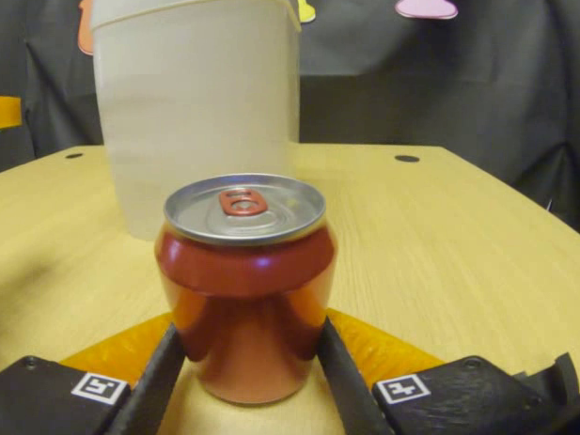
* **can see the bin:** yes
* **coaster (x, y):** can't see any coaster
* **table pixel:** (476, 257)
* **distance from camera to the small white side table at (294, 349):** not in the image
